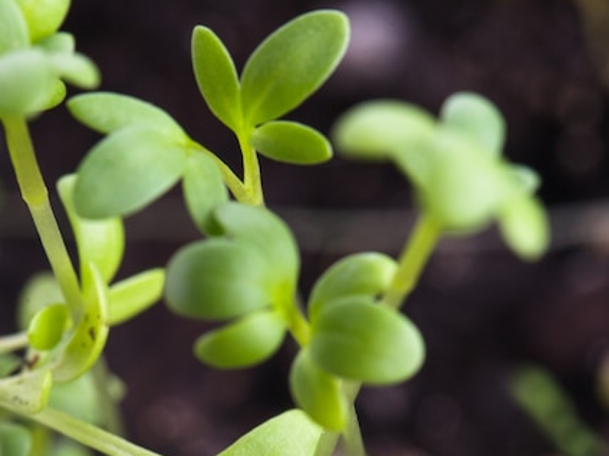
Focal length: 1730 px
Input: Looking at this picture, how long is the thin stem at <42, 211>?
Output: 1.1 cm.
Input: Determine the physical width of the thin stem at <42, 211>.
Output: 0.1 cm.
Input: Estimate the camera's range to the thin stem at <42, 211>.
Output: 8.9 cm.
